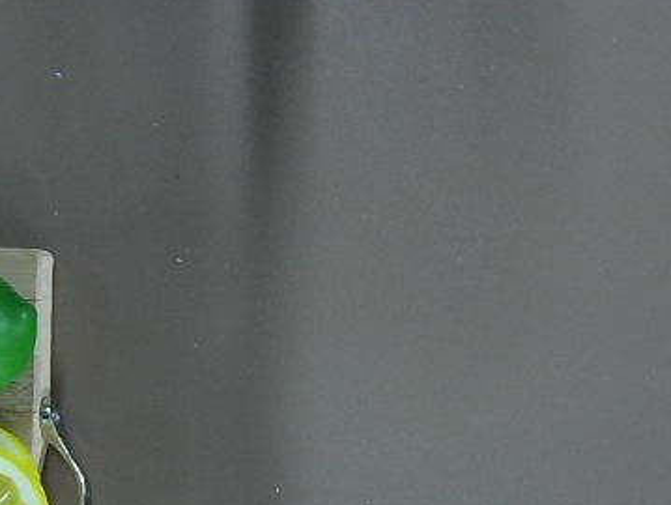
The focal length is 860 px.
What's the camera's distance to the surface at (x=249, y=98)?
Answer: 35.2 centimeters.
At what distance from the camera does the surface at (x=649, y=418) appear?
Answer: 34.5 centimeters.
what's the real distance the surface at (x=649, y=418) to the surface at (x=169, y=55)
Answer: 24.1 centimeters.
How far away from the viewer does the surface at (x=404, y=298) sit?
Answer: 34.8 centimeters.
